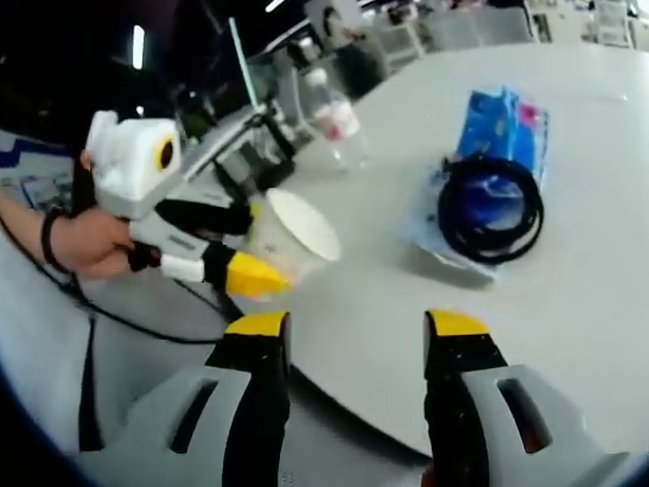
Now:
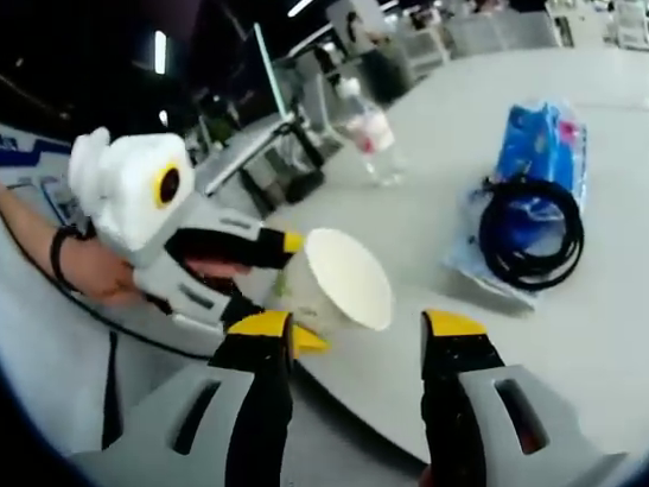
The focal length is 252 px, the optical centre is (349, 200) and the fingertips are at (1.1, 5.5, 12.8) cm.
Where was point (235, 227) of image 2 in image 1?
[212, 200]
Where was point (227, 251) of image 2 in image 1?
[203, 221]
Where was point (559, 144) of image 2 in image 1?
[518, 126]
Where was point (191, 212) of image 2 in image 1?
[176, 187]
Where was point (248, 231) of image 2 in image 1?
[222, 202]
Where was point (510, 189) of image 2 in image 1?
[468, 168]
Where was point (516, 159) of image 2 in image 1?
[476, 141]
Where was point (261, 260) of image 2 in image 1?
[232, 228]
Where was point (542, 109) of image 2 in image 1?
[502, 94]
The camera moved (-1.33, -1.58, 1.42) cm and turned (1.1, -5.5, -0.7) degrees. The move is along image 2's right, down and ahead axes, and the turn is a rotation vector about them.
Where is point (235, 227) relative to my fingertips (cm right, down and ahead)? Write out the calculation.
In image 1: (212, 200)
Lens distortion: too large to triangulate
Estimated depth ≈ 17.5 cm
Right of the camera ≈ -8.6 cm
Down from the camera ≈ 2.1 cm
Offset = (right, down, depth) - fingertips = (-8.6, 2.1, 17.5) - (1.1, 5.5, 12.8) = (-9.7, -3.4, 4.7) cm
Between the fingers? no
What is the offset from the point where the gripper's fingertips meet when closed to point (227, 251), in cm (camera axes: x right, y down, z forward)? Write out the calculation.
In image 1: (203, 221)
Lens distortion: too large to triangulate
Estimated depth ≈ 17.4 cm
Right of the camera ≈ -9.3 cm
Down from the camera ≈ 3.9 cm
Offset = (right, down, depth) - fingertips = (-9.3, 3.9, 17.4) - (1.1, 5.5, 12.8) = (-10.4, -1.6, 4.6) cm
Between the fingers? no
